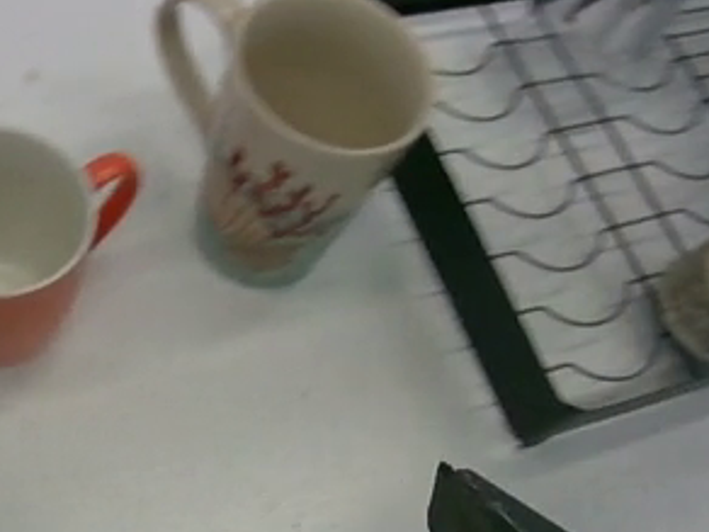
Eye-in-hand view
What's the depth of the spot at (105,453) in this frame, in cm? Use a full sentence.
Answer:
From where the picture was taken, the spot at (105,453) is about 44.3 centimetres away.
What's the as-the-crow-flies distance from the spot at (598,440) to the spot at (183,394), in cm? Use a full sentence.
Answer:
The spot at (183,394) lies at a distance from the spot at (598,440) of about 23.3 centimetres.
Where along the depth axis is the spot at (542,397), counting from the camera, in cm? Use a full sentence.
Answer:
The spot at (542,397) has a depth from the camera of 47.8 centimetres.
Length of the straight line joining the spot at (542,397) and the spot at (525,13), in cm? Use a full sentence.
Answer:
In the real scene, the spot at (542,397) and the spot at (525,13) are separated by 28.9 centimetres, point to point.
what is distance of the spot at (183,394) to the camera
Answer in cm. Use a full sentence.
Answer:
From the viewpoint of this photo, the spot at (183,394) is 47.1 centimetres away.
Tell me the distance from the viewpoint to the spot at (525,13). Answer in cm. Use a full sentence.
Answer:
The distance from the camera to the spot at (525,13) is 65.6 centimetres.
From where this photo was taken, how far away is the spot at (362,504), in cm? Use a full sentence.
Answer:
From the lens, the spot at (362,504) is about 47.4 centimetres away.
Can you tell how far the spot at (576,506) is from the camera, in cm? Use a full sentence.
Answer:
Looking through the camera, the spot at (576,506) is about 51.4 centimetres away.
